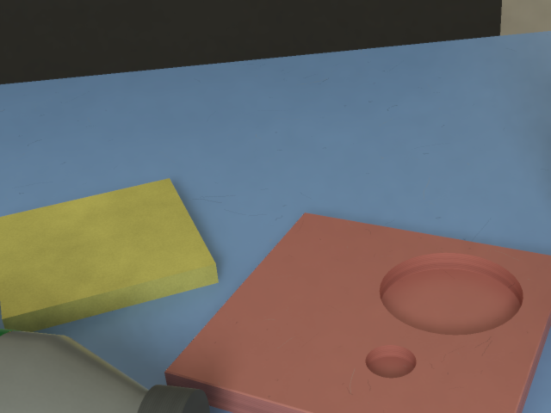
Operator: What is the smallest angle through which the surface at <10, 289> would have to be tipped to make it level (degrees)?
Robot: 0°
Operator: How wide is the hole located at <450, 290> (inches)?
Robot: 2.2 inches
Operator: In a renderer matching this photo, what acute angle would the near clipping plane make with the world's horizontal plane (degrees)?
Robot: 61°
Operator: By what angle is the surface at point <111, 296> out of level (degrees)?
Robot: 89°
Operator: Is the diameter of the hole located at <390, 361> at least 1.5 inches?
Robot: No
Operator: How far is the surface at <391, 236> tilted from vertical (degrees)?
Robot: 90°
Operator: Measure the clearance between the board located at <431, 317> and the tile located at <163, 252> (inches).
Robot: 0.7 inches
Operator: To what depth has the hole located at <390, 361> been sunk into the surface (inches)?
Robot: 0.2 inches
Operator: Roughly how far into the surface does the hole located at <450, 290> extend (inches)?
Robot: 0.3 inches
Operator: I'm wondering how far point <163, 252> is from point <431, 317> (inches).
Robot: 4.8 inches
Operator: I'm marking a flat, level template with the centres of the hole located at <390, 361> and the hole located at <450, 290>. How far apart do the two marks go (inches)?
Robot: 1.9 inches
